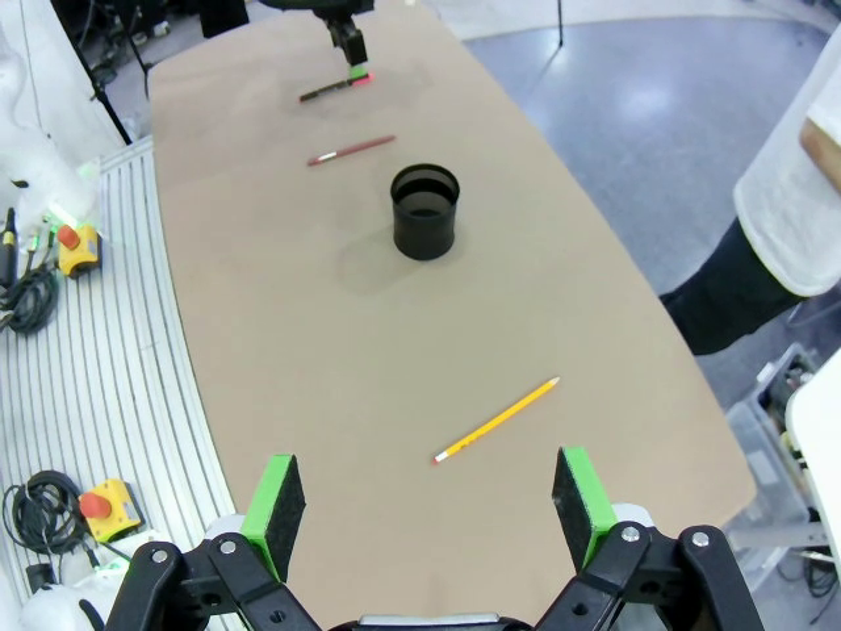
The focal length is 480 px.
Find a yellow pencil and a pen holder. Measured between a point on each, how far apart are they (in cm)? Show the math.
Yellow pencil: pixel (549, 384), depth: about 55.6 cm
Pen holder: pixel (425, 189), depth: about 60.0 cm
Gap across the image: about 28.6 cm
Depth gap = 60.0 - 55.6 = 4.4 cm
Distance = sqrt(gap across the image^2 + depth gap^2) = sqrt(28.6^2 + 4.4^2) = 28.9 cm
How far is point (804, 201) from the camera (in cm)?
62.5
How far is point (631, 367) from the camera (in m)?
0.569
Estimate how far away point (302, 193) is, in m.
0.667
